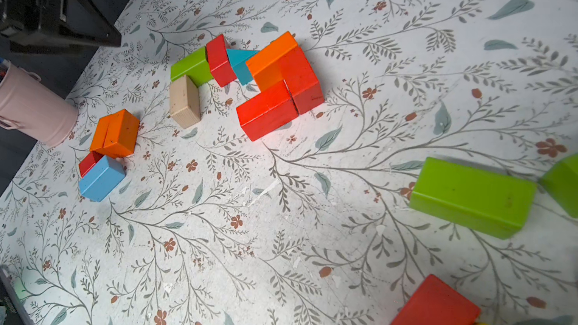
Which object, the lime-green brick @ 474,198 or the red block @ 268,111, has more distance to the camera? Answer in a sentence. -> Of the lime-green brick @ 474,198 and the red block @ 268,111, the one farther from the camera is the red block.
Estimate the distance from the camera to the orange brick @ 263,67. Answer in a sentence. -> The orange brick @ 263,67 has a depth from the camera of 29.4 centimetres.
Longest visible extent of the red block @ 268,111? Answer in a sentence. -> Judging from the image, the red block @ 268,111 is about 5.9 centimetres long.
